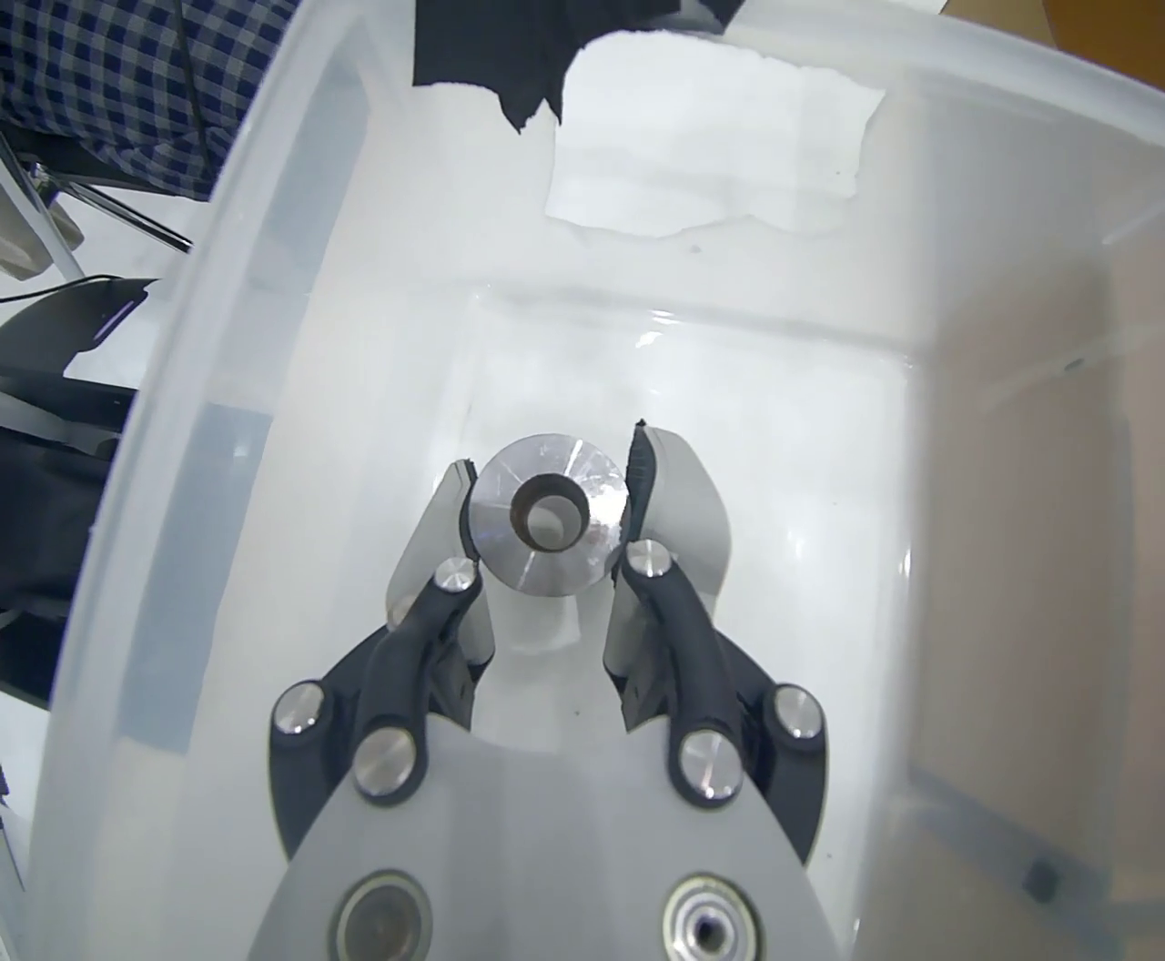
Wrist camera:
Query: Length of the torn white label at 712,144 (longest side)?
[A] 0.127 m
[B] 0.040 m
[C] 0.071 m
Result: C
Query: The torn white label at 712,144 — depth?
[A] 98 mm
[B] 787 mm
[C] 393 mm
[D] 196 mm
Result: A
